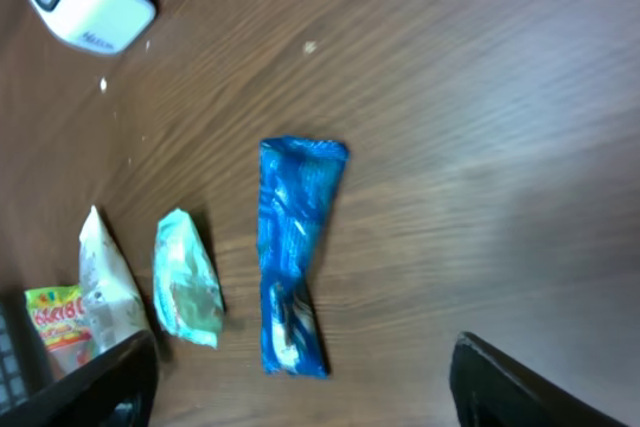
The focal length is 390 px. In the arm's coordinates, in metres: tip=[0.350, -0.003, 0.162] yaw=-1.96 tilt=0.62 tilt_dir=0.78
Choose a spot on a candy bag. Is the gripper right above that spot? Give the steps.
Candy bag: pixel (301, 161)
Where the gripper would land: (456, 225)
Offset right in the image ≈ -0.101 m
Offset up in the image ≈ 0.034 m
Image right, in the arm's axes = (cos(yaw), sin(yaw)) = (cos(-1.96), sin(-1.96)) = (-0.379, -0.925)
Image up, in the arm's axes = (-sin(yaw), cos(yaw)) = (0.925, -0.379)
Move = offset right · image right + offset up · image up = -0.101 · (-0.379, -0.925) + 0.034 · (0.925, -0.379) = (0.070, 0.081) m
New position = tip + move = (0.350, -0.003) + (0.070, 0.081) = (0.420, 0.078) m
Distance to move = √(0.070² + 0.081²) = 0.107 m
Lined up (within 0.02 m)? 0.107 ≥ 0.02, so no
